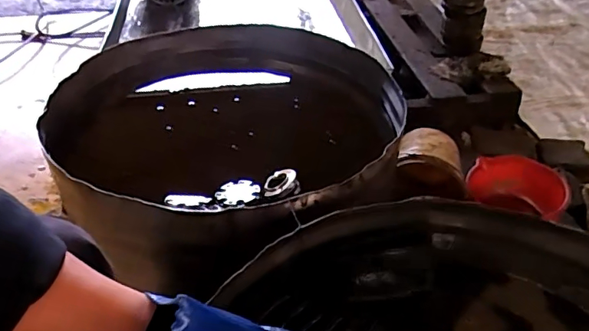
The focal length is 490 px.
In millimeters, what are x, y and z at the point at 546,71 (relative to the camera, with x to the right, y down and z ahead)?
(656, -245, 1290)

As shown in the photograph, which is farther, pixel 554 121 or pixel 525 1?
pixel 525 1

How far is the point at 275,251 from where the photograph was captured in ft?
1.598

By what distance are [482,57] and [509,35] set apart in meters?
0.371

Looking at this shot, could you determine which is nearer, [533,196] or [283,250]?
[283,250]

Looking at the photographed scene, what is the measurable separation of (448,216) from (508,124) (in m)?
0.653

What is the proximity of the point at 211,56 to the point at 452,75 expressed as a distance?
536 millimetres

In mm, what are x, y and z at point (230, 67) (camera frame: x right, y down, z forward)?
(-117, -179, 888)

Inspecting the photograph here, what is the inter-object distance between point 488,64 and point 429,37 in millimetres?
186

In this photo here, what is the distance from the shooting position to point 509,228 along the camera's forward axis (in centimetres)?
51.7

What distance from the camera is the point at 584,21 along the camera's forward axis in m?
1.455

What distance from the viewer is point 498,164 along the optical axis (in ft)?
2.790

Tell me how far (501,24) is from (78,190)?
4.174 feet

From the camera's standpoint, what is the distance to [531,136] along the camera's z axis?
3.563ft

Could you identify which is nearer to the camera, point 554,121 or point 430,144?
point 430,144

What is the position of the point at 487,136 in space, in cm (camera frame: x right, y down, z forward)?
(41.6, -6.4, 106.6)

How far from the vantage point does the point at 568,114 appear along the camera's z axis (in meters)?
1.161

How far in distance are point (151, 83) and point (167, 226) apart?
1.264 feet

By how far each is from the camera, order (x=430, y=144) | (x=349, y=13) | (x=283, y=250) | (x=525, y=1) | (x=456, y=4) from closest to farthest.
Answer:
(x=283, y=250) → (x=430, y=144) → (x=456, y=4) → (x=349, y=13) → (x=525, y=1)

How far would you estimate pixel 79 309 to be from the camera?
0.299 m

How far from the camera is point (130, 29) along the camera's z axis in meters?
1.300

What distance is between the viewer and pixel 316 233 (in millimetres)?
503

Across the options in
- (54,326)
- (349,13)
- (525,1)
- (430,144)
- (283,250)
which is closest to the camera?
(54,326)
